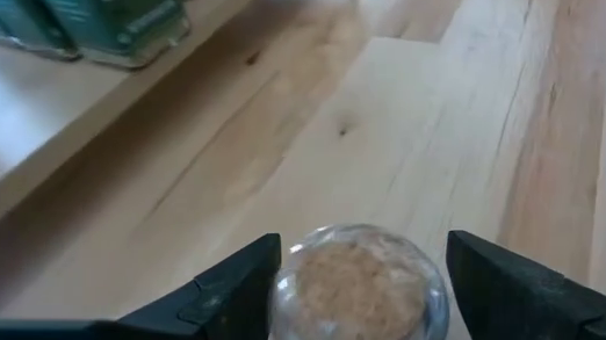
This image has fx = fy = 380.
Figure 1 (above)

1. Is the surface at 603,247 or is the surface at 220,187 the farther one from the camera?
My answer is the surface at 220,187.
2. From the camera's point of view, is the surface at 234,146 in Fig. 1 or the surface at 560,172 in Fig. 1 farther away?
My answer is the surface at 234,146 in Fig. 1.
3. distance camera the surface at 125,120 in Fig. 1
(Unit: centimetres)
23.9 cm from the camera.
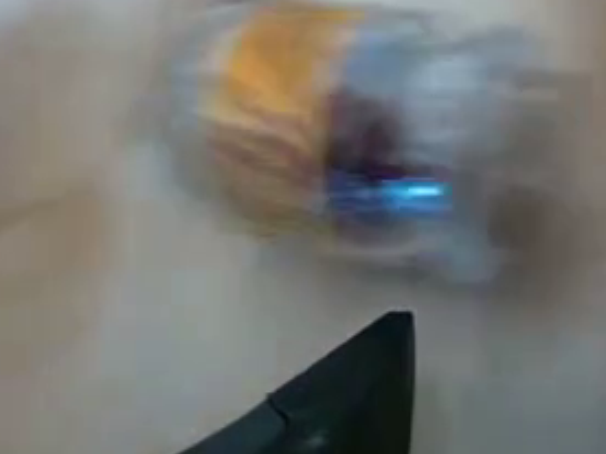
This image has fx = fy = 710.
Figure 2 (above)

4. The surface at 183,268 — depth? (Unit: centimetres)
Estimated at 14.1 cm.
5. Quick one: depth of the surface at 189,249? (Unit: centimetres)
It's roughly 14.3 cm from the lens.
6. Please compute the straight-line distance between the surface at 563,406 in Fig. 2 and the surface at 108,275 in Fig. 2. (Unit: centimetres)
Close to 8.9 cm.
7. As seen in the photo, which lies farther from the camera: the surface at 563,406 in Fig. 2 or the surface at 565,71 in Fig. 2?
The surface at 565,71 in Fig. 2, by depth.
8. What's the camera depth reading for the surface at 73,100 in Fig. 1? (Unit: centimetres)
Its depth is about 17.9 cm.
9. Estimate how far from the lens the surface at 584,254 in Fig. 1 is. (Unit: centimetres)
Maybe 12.3 cm.
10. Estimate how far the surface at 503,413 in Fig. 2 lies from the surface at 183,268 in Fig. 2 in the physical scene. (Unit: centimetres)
The distance is about 6.7 cm.
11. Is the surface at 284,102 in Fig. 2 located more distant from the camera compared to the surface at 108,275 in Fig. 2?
Nope.
